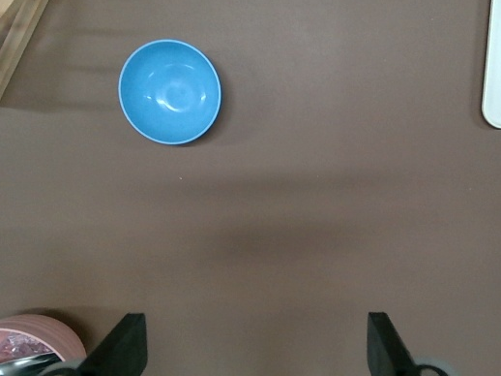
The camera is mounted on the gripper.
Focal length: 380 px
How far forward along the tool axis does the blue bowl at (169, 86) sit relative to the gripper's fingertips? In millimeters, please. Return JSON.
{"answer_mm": 372}

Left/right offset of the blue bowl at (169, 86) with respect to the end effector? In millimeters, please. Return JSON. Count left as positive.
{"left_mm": 146}

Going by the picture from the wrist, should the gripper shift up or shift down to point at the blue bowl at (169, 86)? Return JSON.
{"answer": "up"}

